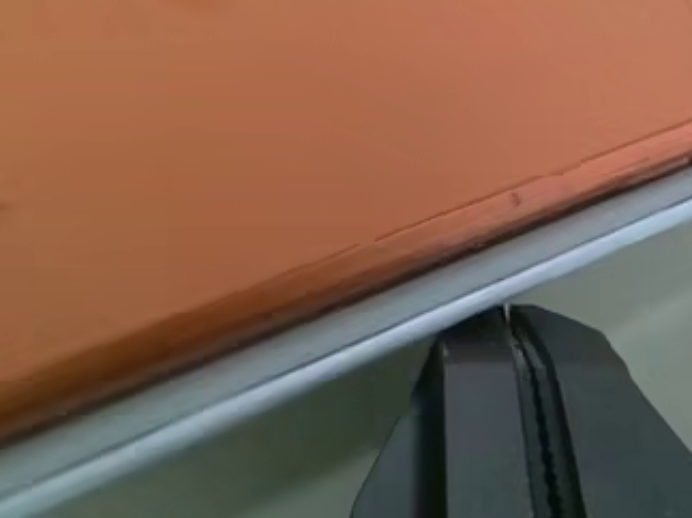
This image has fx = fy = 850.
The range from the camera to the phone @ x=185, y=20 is 0.085 metres.
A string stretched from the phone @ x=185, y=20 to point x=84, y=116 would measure 0.014 metres.
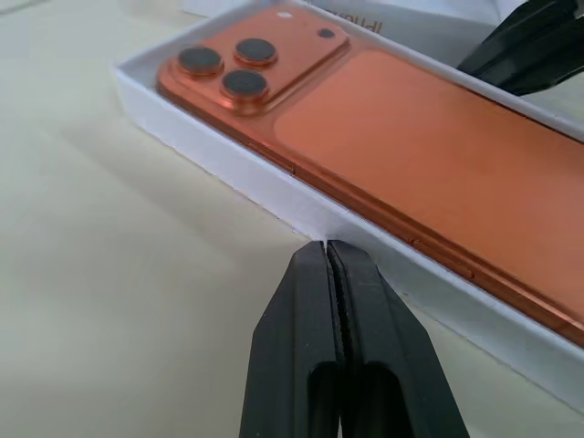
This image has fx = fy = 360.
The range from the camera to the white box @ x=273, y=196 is 0.108 metres.
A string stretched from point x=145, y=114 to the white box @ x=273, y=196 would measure 0.054 metres.
